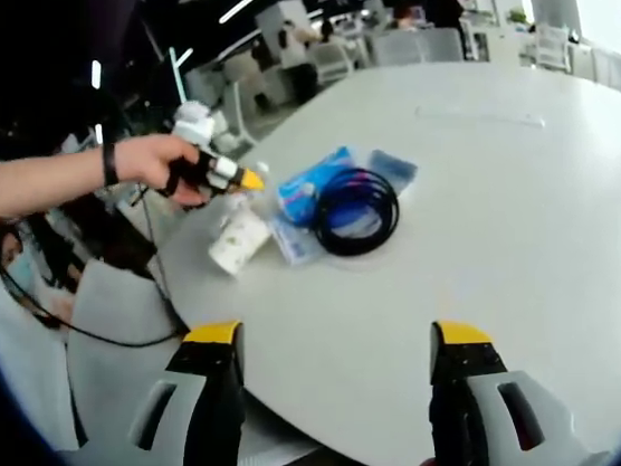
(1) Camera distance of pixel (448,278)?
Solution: Roughly 7.9 inches
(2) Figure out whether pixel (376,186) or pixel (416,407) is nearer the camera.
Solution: Pixel (416,407)
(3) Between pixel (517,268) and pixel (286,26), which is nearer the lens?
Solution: Pixel (517,268)
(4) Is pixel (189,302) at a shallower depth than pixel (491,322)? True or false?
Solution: False
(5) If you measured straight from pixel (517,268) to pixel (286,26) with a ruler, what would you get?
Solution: Roughly 144.5 inches
